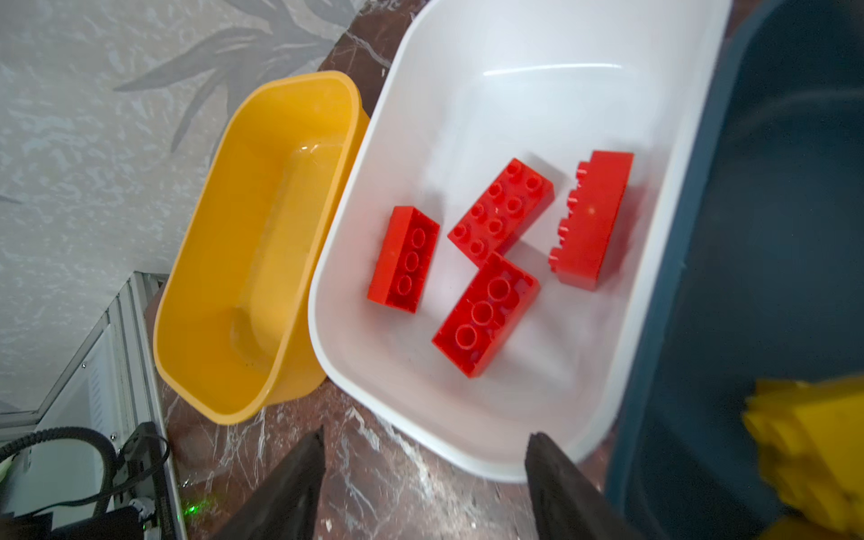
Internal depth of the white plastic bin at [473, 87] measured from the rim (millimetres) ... 63 millimeters
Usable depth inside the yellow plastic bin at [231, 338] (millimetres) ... 64 millimeters
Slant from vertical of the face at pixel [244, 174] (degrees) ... 6 deg
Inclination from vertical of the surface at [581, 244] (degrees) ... 88 deg
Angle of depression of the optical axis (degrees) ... 61 deg
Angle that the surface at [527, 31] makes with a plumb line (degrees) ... 7 deg
